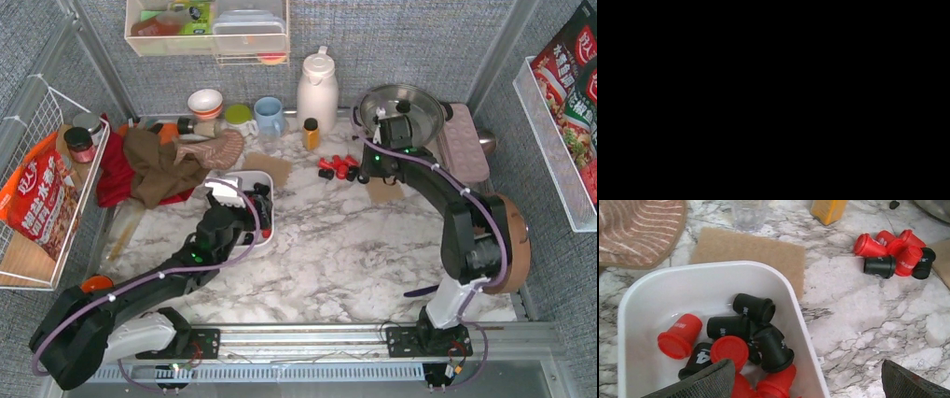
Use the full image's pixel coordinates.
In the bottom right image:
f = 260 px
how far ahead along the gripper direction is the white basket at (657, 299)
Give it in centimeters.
Approx. 11.8 cm.
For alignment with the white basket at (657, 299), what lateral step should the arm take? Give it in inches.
Left 6.0 in.
